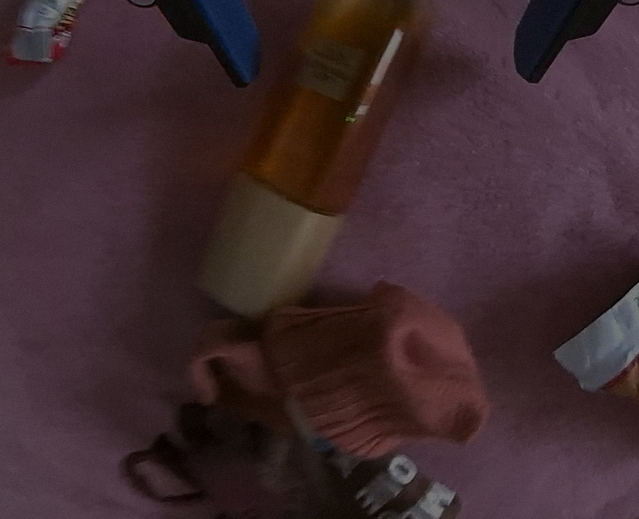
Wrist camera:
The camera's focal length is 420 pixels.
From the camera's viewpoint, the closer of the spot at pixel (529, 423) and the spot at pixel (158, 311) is the spot at pixel (529, 423).
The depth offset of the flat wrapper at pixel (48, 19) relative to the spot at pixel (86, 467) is -37 millimeters.
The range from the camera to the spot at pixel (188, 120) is 132 millimeters.
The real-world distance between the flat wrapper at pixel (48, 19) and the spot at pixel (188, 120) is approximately 100 millimeters.
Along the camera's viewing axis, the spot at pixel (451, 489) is 128 millimeters out.
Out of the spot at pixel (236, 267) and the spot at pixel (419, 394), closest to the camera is the spot at pixel (419, 394).
